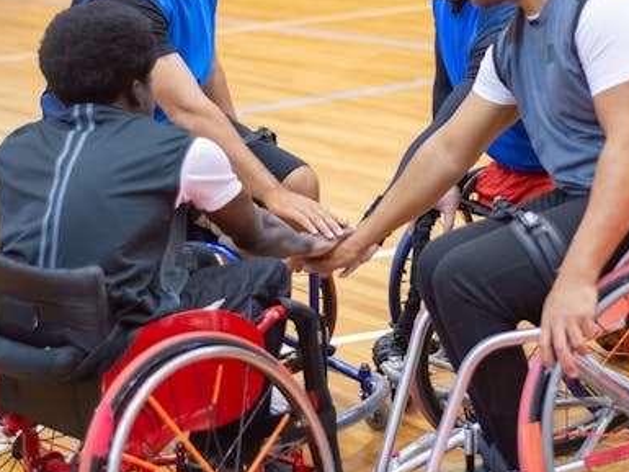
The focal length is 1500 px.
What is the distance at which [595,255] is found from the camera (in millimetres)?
2297

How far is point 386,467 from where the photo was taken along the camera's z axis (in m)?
2.73

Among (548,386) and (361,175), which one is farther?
(361,175)

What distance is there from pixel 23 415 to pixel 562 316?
35.0 inches

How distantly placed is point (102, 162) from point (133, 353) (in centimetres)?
31

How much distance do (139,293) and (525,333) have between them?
61 centimetres

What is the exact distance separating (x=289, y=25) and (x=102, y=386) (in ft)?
23.5

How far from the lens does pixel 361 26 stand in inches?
359

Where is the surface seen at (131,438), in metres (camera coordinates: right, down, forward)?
(-0.28, 0.31, 2.33)

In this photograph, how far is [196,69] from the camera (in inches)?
144

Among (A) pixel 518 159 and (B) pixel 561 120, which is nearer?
(B) pixel 561 120

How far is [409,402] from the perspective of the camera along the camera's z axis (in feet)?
11.4

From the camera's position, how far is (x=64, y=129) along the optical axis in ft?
8.07

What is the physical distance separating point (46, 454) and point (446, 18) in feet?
4.43

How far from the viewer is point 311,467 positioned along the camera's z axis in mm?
2700

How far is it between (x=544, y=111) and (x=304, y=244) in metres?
0.53

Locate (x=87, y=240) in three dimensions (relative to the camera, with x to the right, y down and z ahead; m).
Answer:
(-0.35, 0.01, 2.35)

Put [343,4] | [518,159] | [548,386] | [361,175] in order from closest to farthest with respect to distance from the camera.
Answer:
[548,386] < [518,159] < [361,175] < [343,4]

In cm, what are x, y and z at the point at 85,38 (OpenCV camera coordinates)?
(-37, -32, 244)

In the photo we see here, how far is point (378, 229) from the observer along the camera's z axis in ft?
9.49

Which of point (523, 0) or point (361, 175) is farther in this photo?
point (361, 175)

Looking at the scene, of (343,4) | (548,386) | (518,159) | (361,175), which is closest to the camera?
(548,386)

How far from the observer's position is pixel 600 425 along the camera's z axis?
289 centimetres
